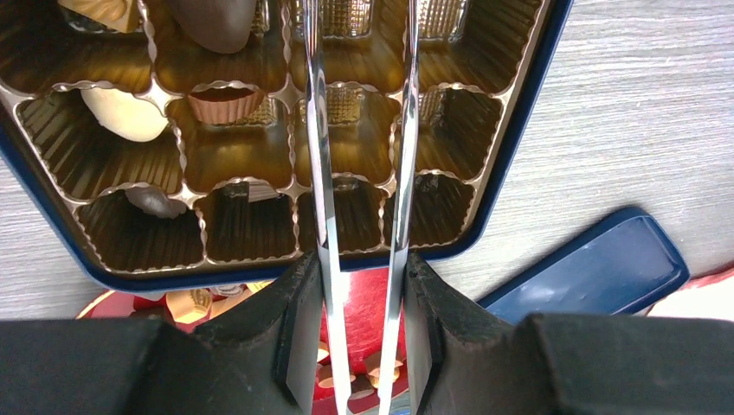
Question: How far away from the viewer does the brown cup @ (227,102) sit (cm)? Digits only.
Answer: 14.6

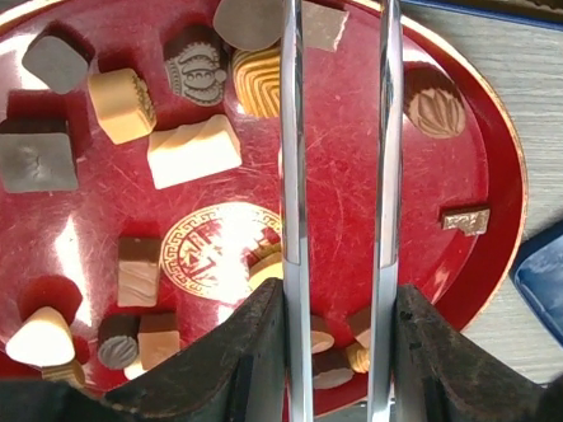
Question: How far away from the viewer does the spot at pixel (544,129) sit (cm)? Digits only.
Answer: 26.7

